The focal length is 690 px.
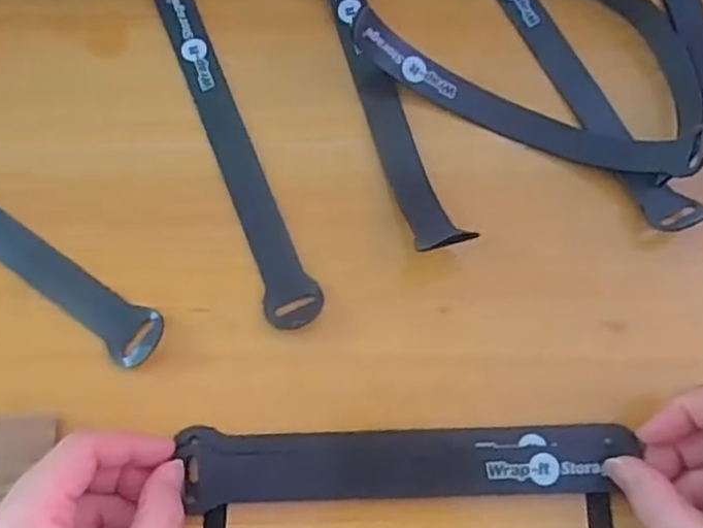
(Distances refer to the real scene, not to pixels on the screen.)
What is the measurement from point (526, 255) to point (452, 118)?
0.081 meters

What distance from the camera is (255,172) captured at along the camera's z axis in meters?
0.343

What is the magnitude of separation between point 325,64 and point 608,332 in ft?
0.648

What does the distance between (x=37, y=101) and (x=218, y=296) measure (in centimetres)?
16.2

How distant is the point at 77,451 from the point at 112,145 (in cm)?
17.4

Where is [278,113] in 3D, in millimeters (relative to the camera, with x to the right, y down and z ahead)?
(-38, -78, 356)

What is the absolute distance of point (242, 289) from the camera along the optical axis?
0.323m

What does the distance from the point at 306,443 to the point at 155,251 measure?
0.117m

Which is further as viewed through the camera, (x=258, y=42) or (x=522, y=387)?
(x=258, y=42)

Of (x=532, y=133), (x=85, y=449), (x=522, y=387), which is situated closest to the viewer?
(x=85, y=449)

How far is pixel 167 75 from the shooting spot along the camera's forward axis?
1.265 ft

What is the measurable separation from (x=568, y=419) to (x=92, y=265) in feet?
0.753

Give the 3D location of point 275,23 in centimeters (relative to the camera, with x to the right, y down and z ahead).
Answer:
(-4.2, -13.2, 37.5)

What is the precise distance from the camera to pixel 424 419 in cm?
30.4

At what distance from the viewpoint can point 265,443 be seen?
0.994 feet

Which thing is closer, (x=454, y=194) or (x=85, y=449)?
(x=85, y=449)

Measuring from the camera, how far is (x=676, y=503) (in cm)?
27.3

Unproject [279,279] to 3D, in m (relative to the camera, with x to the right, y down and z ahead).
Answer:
(-0.034, 0.007, 0.324)

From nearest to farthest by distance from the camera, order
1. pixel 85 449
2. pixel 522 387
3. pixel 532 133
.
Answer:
pixel 85 449 → pixel 522 387 → pixel 532 133

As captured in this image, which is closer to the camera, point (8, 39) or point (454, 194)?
point (454, 194)

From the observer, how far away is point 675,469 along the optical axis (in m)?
0.294

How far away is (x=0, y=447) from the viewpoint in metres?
0.293

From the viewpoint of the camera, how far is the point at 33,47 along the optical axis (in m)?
0.382
